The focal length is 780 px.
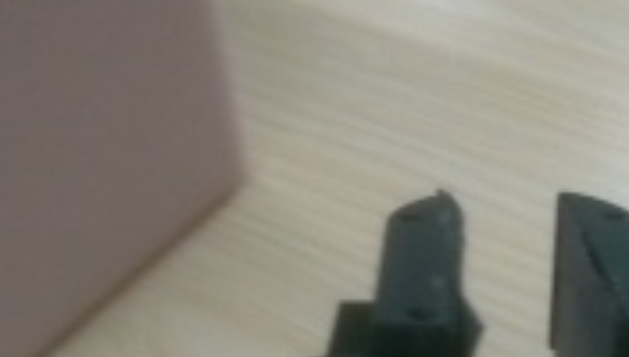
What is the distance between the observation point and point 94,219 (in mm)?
236

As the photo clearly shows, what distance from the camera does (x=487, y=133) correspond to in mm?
310

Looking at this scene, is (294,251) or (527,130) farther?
(527,130)

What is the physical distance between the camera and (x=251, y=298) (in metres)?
0.26

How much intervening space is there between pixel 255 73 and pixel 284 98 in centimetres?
2.5

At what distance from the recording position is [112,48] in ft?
0.73

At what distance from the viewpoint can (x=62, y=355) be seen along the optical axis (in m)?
0.25

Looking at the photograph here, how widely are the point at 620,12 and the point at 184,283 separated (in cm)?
24.8

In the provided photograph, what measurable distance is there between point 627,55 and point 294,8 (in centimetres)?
16.7

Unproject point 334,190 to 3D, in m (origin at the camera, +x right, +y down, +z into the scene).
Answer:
(0.009, 0.005, 0.295)

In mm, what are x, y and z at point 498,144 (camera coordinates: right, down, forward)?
(74, -14, 304)

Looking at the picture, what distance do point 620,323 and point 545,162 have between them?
230 mm

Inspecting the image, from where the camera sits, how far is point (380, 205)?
28.5 centimetres

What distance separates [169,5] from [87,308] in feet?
0.31

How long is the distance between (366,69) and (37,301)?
0.18 metres

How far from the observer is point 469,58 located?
0.35 metres

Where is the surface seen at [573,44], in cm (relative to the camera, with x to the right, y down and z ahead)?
(12.2, -6.3, 35.3)

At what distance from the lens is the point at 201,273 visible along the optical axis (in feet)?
0.89

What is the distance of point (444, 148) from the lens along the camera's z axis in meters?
0.31
